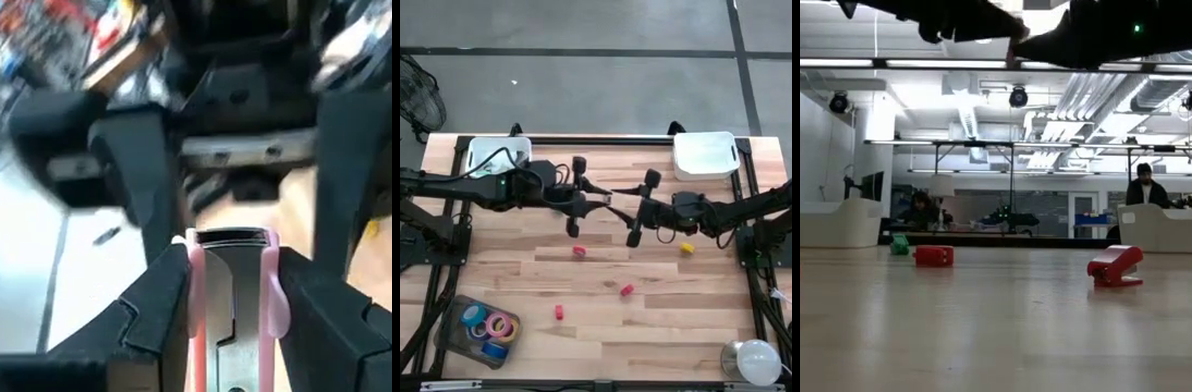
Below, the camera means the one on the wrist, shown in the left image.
### Relative to the pink staple remover at pixel <234, 322>, how far back does the spot at <239, 156> sit?
1. 1.8 cm
2. 6.6 cm
3. 3.5 cm
4. 12.6 cm
2.

### What's the extra depth of the spot at <112, 252> beyond the spot at <356, 180>?
1. 177.3 cm
2. 86.1 cm
3. 41.8 cm
4. 20.3 cm
3.

### Say the depth of the spot at <17, 124>.
1. 34.9 cm
2. 16.8 cm
2.

### Out of the spot at <10, 48> and the spot at <372, 182>, which one is the farther away?
1. the spot at <372, 182>
2. the spot at <10, 48>
2.

### Along the viewing direction, how far away is the spot at <104, 287>?
1. 51.1 cm
2. 79.7 cm
1.

